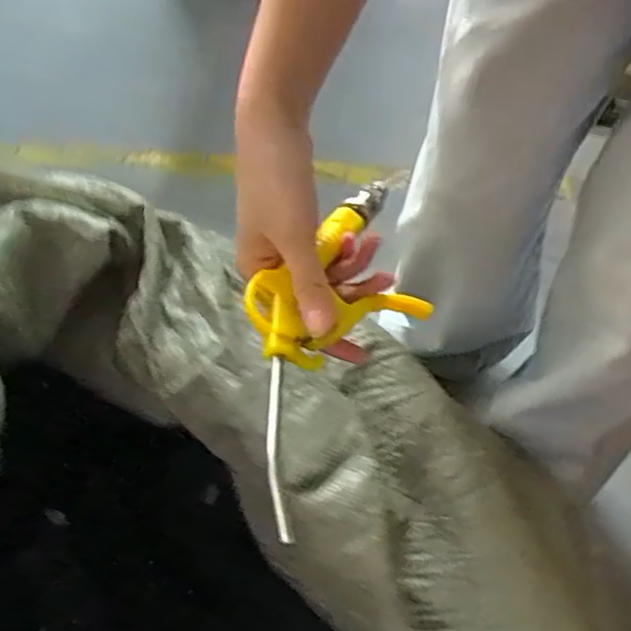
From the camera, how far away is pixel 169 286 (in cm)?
52.4

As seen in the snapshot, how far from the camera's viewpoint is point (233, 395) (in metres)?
0.506

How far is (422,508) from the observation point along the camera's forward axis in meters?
0.596

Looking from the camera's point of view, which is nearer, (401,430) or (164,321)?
(164,321)

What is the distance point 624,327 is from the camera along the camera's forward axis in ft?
1.621

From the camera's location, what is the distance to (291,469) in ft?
1.658

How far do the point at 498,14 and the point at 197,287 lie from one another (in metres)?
0.305

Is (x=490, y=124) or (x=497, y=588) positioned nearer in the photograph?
(x=490, y=124)

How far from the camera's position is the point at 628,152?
46.4 centimetres

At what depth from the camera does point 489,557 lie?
586 mm

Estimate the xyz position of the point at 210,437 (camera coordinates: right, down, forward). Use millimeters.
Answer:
(-86, 100, 511)

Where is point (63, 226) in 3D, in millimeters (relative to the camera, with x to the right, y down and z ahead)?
(-196, -69, 490)

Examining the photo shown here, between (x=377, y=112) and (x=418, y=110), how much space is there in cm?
6.4

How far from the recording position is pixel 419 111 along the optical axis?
0.791 m

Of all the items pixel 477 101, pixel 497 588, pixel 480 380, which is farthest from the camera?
pixel 480 380

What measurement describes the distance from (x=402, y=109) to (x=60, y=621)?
65.2 cm

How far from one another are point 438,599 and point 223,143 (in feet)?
3.635

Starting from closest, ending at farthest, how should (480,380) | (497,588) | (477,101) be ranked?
(477,101), (497,588), (480,380)

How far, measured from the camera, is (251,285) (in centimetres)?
33.7

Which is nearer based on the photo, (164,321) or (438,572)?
(164,321)

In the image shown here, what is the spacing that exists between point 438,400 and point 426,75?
16.21 inches

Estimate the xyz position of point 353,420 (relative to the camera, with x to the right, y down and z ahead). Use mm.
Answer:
(34, 92, 547)

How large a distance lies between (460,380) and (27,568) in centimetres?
62.3
